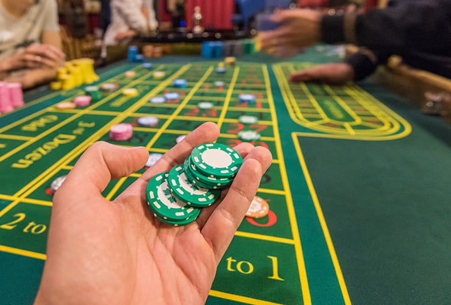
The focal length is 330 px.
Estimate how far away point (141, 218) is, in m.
0.240
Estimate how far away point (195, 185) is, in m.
0.251
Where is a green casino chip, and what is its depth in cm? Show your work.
Pixel: (167, 200)
Edge pixels: (149, 182), (186, 219)
Size in the image = √((186 − 149)² + (219 − 182)²) = 52 px
Real size ≈ 3.8 cm
Distance = focal length × real size / size in the image = 330 × 3.8 / 52 = 24.1 cm
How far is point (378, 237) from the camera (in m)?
0.255
